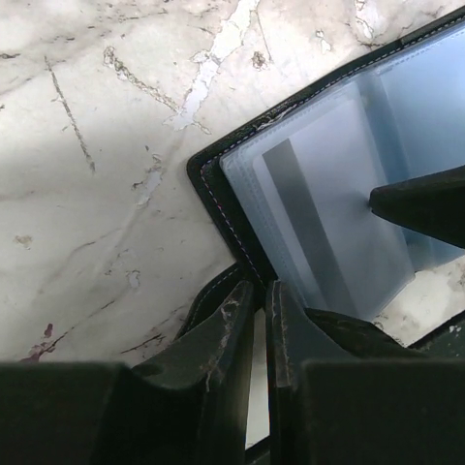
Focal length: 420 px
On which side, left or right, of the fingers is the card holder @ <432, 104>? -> right
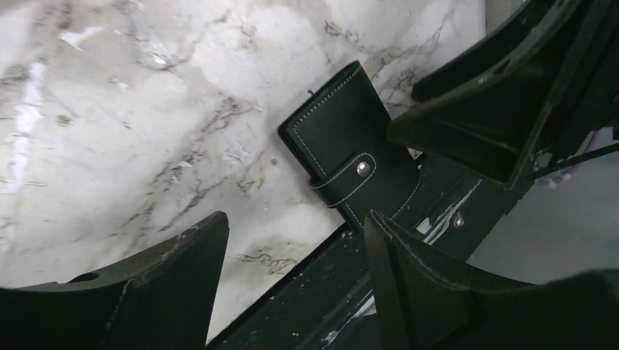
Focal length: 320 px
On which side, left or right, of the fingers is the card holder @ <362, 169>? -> right
